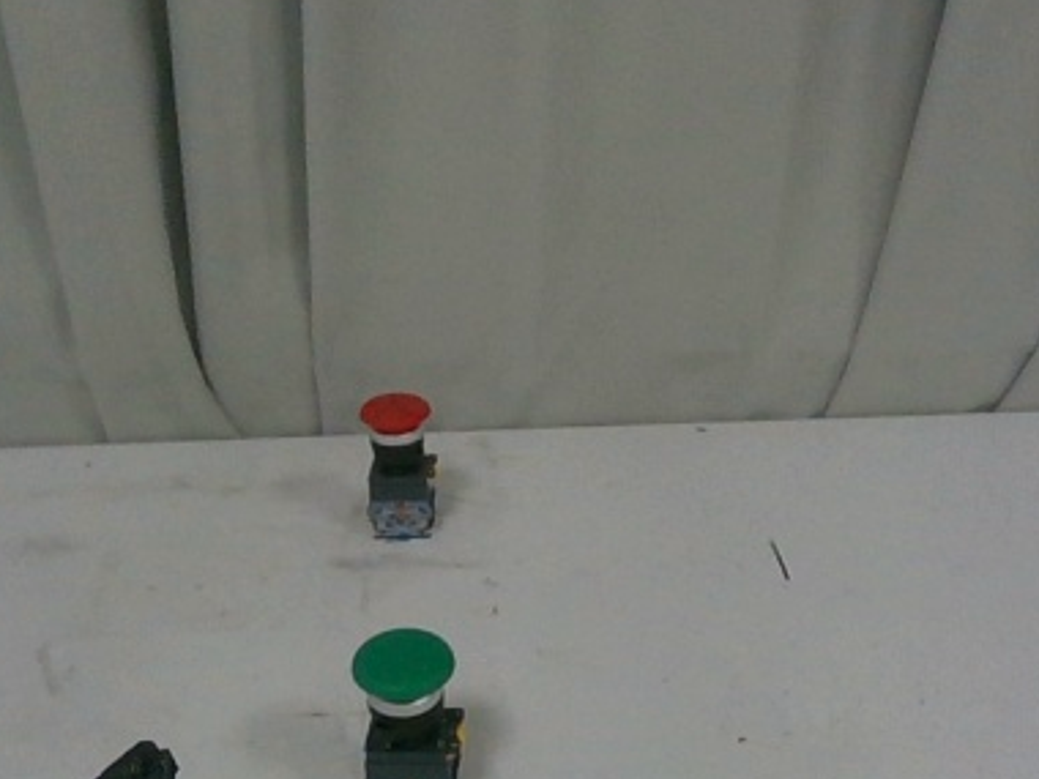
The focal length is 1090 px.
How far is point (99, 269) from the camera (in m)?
0.632
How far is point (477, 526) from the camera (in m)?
0.627
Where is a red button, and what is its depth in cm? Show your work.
Position in the image: (392, 414)
Endpoints: (363, 419), (430, 409)
Size in pixels = sqrt((430 - 363)**2 + (419 - 409)**2) = 68 px
True size ~ 3.7 cm
Depth = focal length * true size / size in pixels = 1090 * 3.7 / 68 = 59.3 cm
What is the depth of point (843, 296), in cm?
67.4
